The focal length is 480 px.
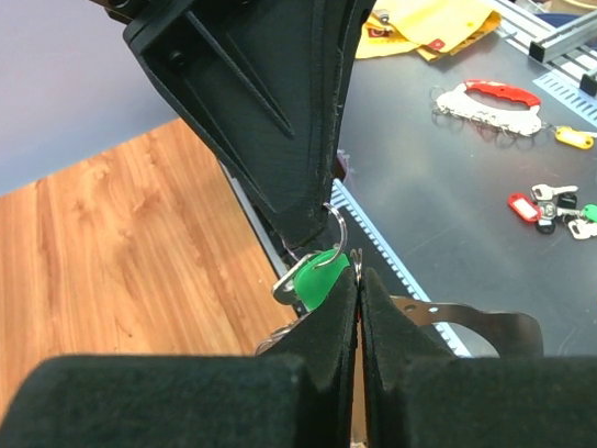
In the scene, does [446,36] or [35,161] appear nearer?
[446,36]

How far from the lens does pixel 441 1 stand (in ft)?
2.609

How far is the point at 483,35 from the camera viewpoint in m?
0.766

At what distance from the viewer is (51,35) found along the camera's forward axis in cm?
70.4

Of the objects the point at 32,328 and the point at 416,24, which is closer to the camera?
the point at 32,328

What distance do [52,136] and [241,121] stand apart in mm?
751

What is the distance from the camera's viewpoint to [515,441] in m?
0.030

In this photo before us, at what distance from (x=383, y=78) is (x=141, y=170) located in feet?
1.322

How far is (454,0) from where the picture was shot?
0.793m

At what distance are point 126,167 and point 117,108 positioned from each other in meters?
0.122

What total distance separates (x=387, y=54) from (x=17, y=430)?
32.44 inches

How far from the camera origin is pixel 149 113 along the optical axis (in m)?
0.841

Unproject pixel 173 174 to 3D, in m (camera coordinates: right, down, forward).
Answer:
(-0.180, -0.074, 0.723)

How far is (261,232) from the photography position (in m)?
0.615

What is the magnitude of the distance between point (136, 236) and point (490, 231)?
1.495 ft

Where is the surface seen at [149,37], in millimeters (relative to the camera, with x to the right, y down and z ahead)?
(-44, -56, 148)

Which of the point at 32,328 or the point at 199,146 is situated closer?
the point at 32,328

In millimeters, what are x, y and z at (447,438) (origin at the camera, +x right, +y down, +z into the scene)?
(10, 14, 30)

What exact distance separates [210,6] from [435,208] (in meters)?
0.474

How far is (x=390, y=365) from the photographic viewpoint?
0.249 feet

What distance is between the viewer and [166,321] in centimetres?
57.0

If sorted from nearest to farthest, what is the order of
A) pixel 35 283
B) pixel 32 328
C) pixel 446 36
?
pixel 32 328 → pixel 35 283 → pixel 446 36

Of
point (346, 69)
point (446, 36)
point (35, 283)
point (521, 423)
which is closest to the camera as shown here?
point (521, 423)
